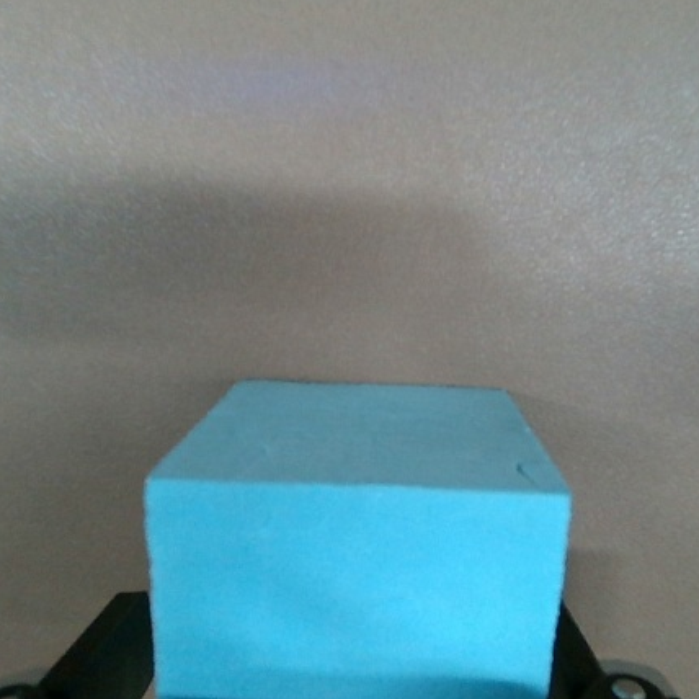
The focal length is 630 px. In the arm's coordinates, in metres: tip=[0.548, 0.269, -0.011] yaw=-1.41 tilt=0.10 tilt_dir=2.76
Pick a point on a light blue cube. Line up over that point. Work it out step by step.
Light blue cube: at (356, 543)
Spot straight below the gripper: (339, 596)
Gap right in the image ≈ 0.010 m
Gap up in the image ≈ 0.049 m
Image right, in the arm's axes = (cos(yaw), sin(yaw)) = (cos(-1.41), sin(-1.41)) = (0.160, -0.987)
Image up, in the arm's axes = (-sin(yaw), cos(yaw)) = (0.987, 0.160)
Move = gap right × image right + gap up × image up = 0.010 × (0.160, -0.987) + 0.049 × (0.987, 0.160) = (0.050, -0.002) m
New position = tip + move = (0.548, 0.269) + (0.050, -0.002) = (0.598, 0.267) m
Length of the move = √(0.050² + (-0.002)²) = 0.050 m
Lined up to begin with (within 0.02 m)? 0.050 ≥ 0.02, so no
